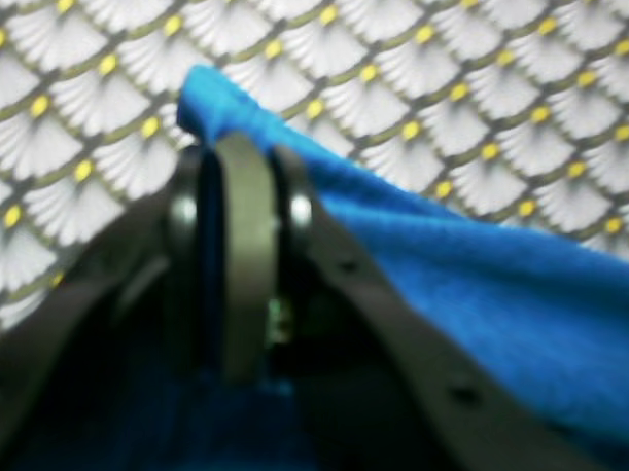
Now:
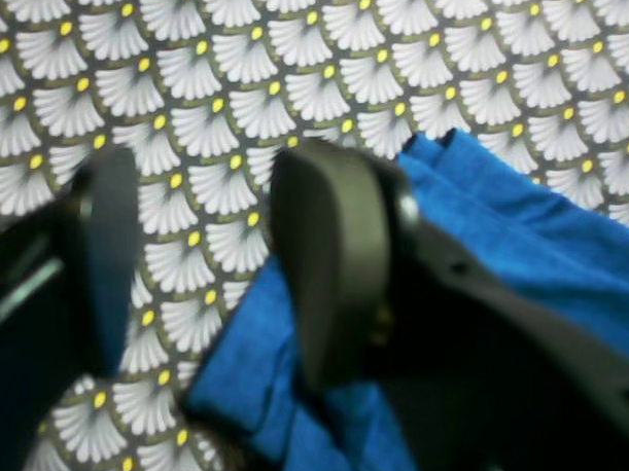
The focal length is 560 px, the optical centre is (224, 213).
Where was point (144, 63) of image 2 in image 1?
out of view
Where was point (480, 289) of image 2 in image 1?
on the gripper
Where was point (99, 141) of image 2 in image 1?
out of view
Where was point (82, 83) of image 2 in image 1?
out of view
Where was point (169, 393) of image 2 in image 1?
out of view
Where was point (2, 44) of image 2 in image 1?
out of view
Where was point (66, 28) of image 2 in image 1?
out of view
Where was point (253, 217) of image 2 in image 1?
out of view
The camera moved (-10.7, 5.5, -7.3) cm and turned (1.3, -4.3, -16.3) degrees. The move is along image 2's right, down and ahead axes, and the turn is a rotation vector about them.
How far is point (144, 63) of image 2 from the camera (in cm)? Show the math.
Same point in image 1: out of view, so can't triangulate
Depth by eye ≈ 25.4 cm
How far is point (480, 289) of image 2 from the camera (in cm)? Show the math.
Same point in image 1: it moves with the camera, so can't triangulate
Depth by eye ≈ 7.6 cm
